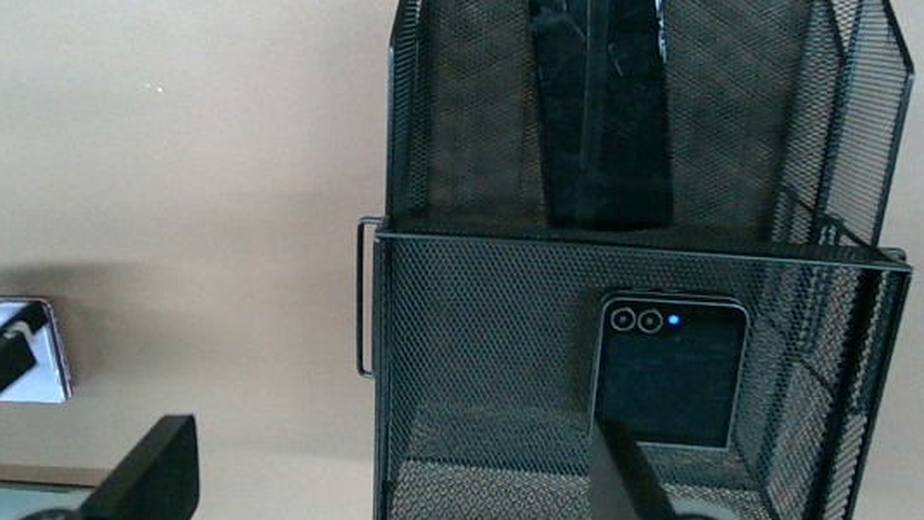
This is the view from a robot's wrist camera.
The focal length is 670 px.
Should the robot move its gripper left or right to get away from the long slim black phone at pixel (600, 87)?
Left.
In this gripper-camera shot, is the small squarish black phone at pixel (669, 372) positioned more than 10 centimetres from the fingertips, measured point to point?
Yes.
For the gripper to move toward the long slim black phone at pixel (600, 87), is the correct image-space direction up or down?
Up.
